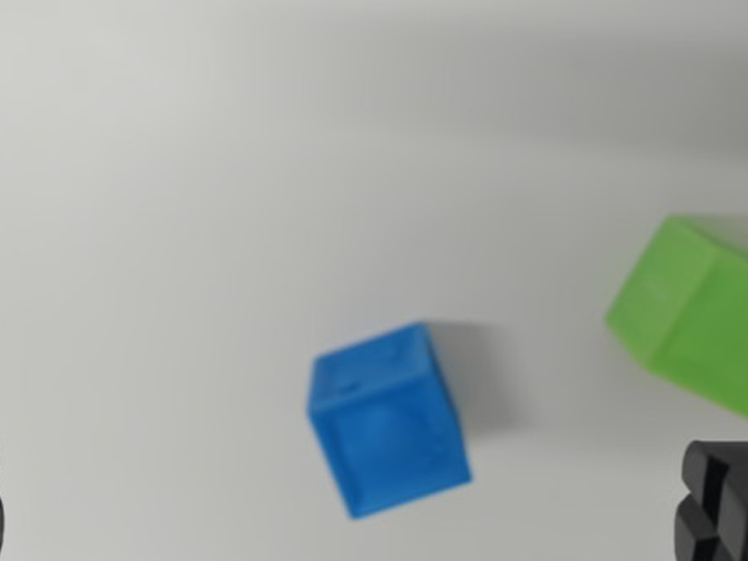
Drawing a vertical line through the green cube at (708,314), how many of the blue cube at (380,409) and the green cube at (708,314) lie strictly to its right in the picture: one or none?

none

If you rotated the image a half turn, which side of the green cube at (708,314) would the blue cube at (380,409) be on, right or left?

right

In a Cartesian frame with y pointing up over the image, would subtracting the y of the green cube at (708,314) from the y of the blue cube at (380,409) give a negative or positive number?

negative

